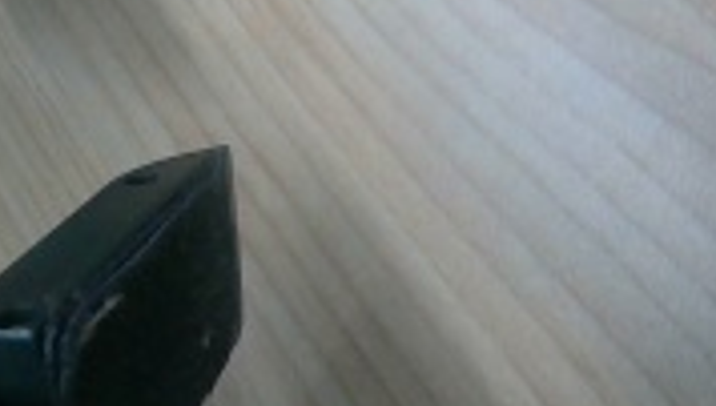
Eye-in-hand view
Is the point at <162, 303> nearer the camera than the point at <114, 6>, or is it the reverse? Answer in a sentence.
That would be the point at <162, 303>.
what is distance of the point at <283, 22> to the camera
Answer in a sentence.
I'd say 14 centimeters.
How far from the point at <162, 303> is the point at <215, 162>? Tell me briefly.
Close to 2 centimeters.
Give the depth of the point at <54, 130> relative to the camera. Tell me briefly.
14 centimeters, roughly.
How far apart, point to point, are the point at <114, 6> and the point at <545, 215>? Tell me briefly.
8 centimeters or so.
